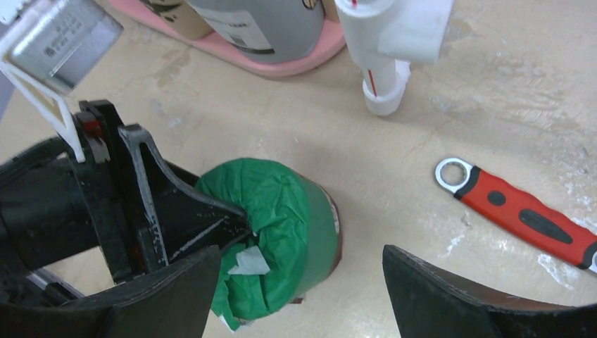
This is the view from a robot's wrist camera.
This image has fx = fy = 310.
In this picture, the grey roll is left of the gripper or right? Tell me briefly.
Answer:
left
Which way should the end effector shift to line up with the red-handled wrench, left or right? Tell me briefly.
Answer:
Right for the red-handled wrench.
Looking at this photo, what's the depth of the red-handled wrench? Answer in a sentence.
Answer:
It's about 25.3 centimetres away.
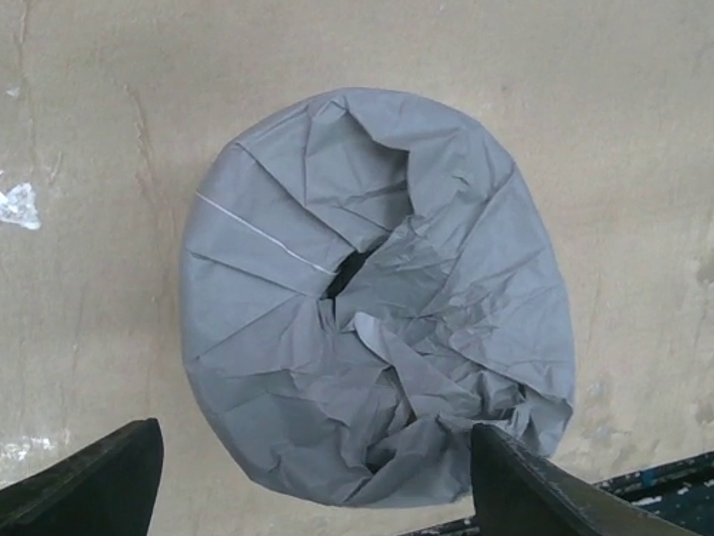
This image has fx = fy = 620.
In this picture, the grey roll is left of the gripper or right? Tell me briefly.
Answer:
right
Looking at this photo, what's the depth of the grey roll? Answer in a sentence.
Answer:
It's about 15.7 centimetres away.
